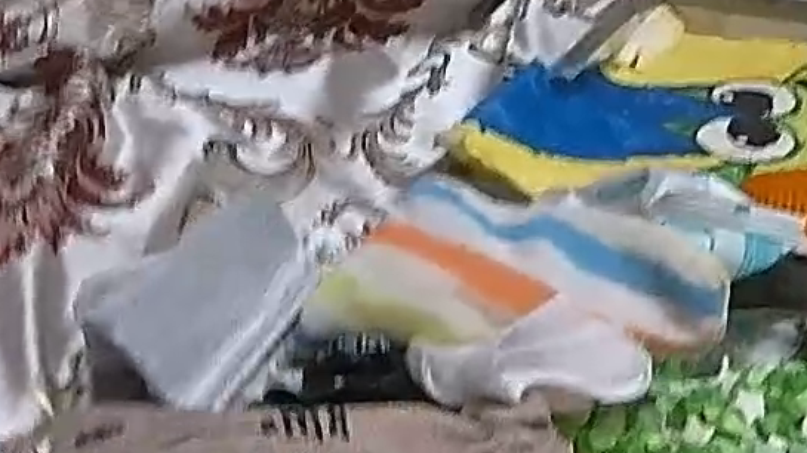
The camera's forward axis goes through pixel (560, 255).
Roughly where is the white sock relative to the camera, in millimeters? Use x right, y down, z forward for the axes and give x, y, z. (-7, 28, 293)
